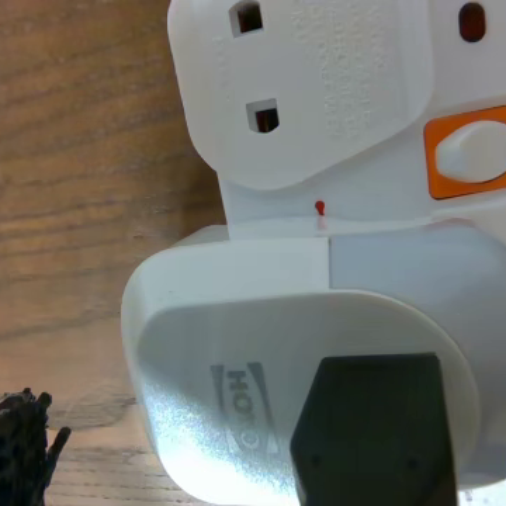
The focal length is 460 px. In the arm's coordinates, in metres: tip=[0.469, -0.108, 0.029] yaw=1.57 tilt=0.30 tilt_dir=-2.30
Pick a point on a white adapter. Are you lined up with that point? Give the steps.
White adapter: pixel (361, 100)
Spot straight below the gripper: (252, 418)
Gap right in the picture ~ 0.018 m
Gap up in the picture ~ 0.064 m
Picture right, in the arm's axes = (cos(yaw), sin(yaw)) = (cos(1.57), sin(1.57)) = (0.001, 1.000)
Picture up, in the arm's axes = (-sin(yaw), cos(yaw)) = (-1.000, 0.001)
Move = gap right * picture right + gap up * picture up = 0.018 * (0.001, 1.000) + 0.064 * (-1.000, 0.001) = (-0.064, 0.018) m
Target = tip + move = (0.469, -0.108) + (-0.064, 0.018) = (0.405, -0.090) m
Distance to move = sqrt((-0.064)**2 + 0.018**2) = 0.066 m
Lined up (within 0.02 m)? 0.066 >= 0.02, so no
